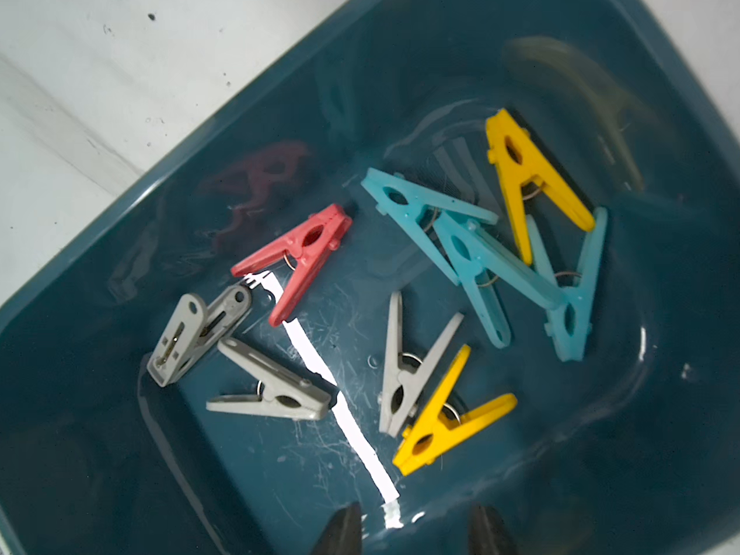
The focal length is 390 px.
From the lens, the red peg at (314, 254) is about 17.1 centimetres away.
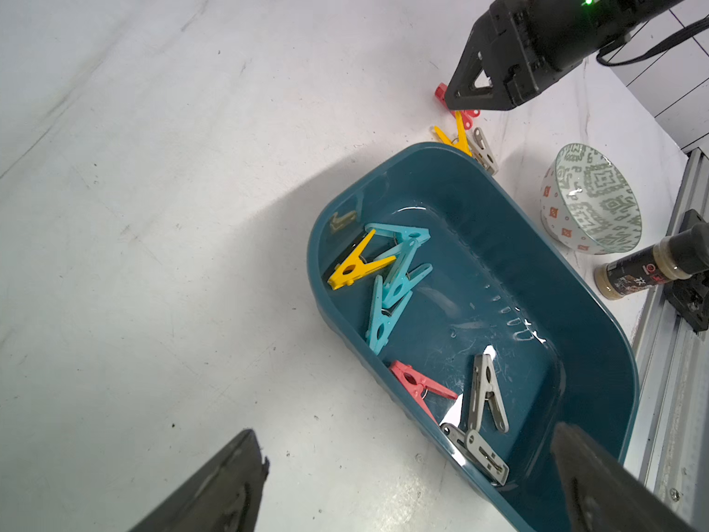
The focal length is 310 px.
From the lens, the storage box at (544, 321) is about 26.1 centimetres away.
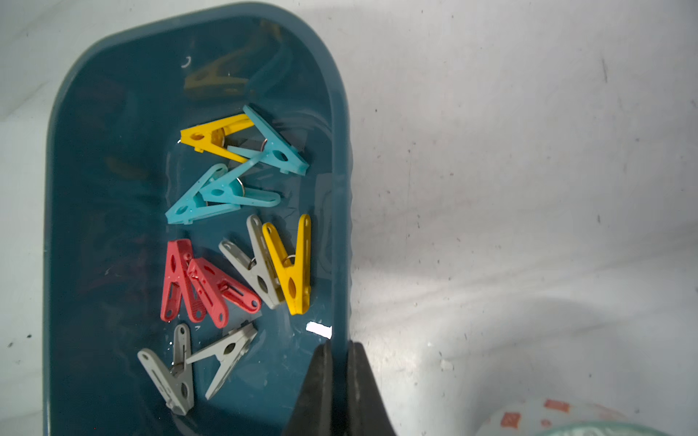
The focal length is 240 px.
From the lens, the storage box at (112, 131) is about 14.4 centimetres away.
